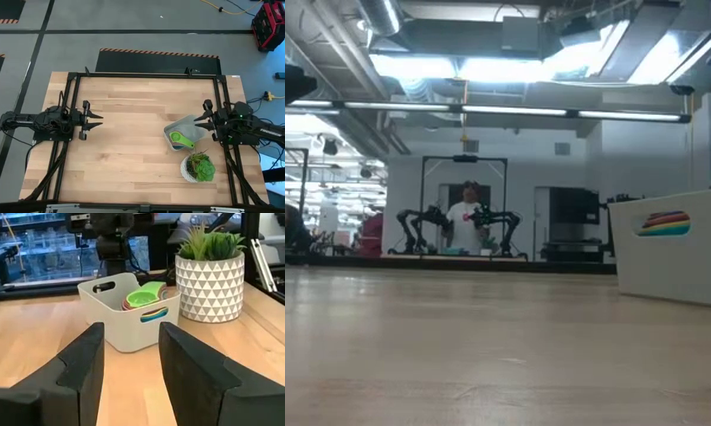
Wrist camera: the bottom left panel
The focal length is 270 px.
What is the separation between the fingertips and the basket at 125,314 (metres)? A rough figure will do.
0.32 metres
